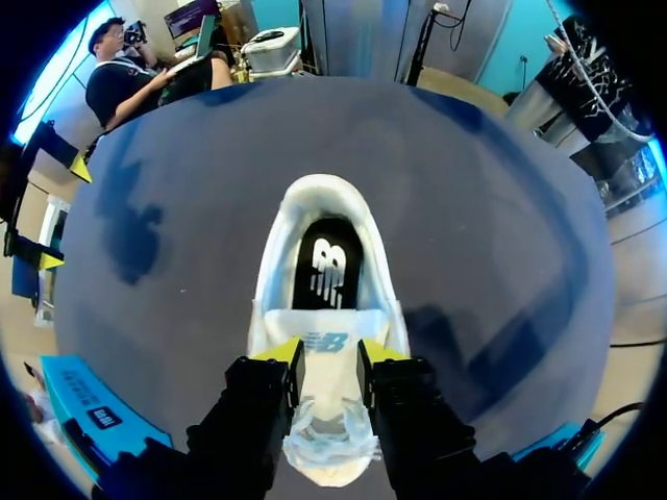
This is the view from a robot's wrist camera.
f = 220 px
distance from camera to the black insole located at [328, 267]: 19.0 cm.
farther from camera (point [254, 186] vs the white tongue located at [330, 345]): Point [254, 186].
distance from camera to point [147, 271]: 23.7 cm.
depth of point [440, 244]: 23.2 cm.
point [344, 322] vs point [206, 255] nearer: Point [344, 322].
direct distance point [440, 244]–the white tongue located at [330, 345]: 18.3 cm.
